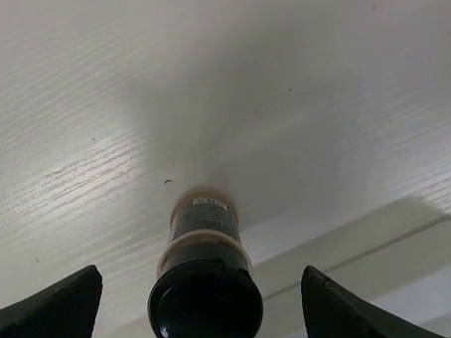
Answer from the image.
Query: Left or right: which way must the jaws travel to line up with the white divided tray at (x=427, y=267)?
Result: Going by the photo, right.
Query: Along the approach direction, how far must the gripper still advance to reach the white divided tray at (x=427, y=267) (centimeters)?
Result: 3.2 cm more.
